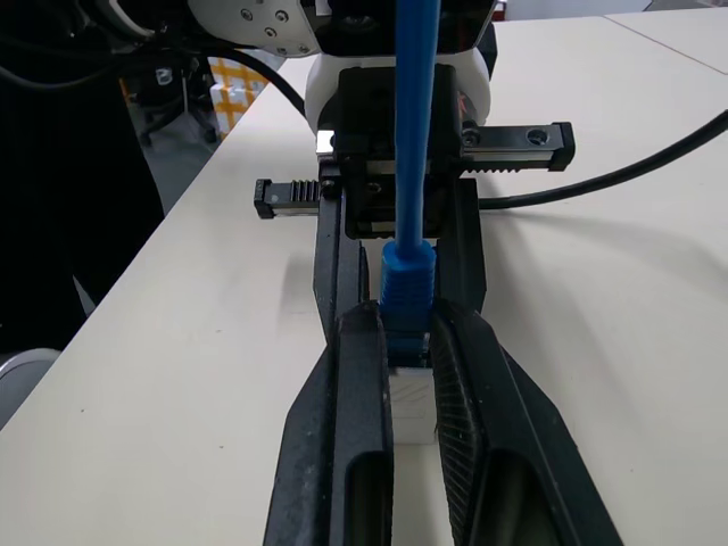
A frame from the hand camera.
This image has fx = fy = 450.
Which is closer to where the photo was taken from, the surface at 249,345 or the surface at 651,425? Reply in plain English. Going with the surface at 651,425.
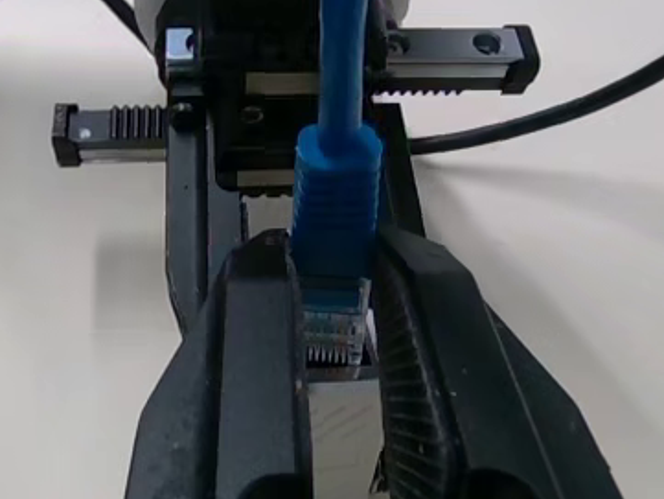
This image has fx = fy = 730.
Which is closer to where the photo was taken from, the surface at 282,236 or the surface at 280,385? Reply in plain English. Going with the surface at 280,385.
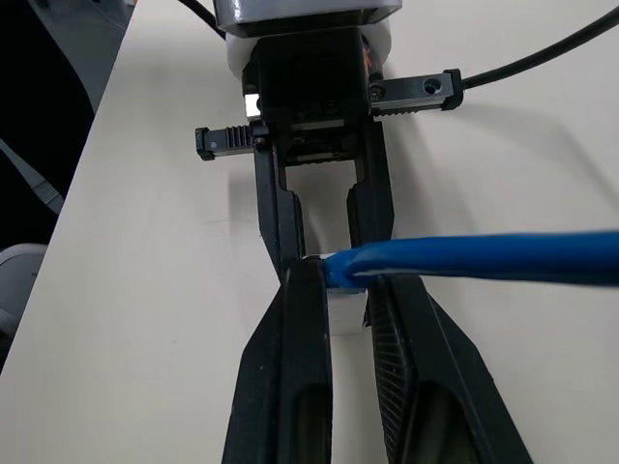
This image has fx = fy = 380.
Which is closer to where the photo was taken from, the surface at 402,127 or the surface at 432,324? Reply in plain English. Going with the surface at 432,324.
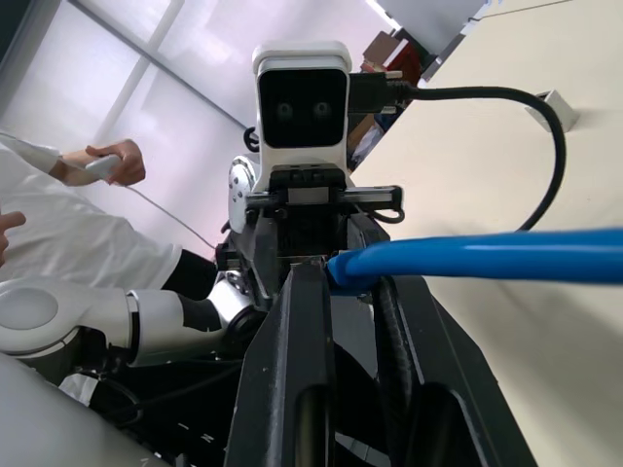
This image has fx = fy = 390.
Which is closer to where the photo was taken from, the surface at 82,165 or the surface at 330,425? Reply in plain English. Going with the surface at 330,425.
